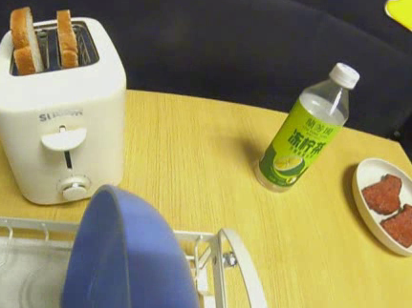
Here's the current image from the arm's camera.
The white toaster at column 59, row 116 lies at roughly 9.3 inches from the camera.
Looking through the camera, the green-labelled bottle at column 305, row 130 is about 14.3 inches away.
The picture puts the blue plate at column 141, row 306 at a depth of 3.5 inches.
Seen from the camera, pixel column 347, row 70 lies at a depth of 12.5 inches.
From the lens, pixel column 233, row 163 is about 18.2 inches away.
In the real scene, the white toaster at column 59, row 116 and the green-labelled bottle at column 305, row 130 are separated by 10.5 inches, point to point.
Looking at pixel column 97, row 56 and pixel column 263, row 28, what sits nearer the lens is pixel column 97, row 56.
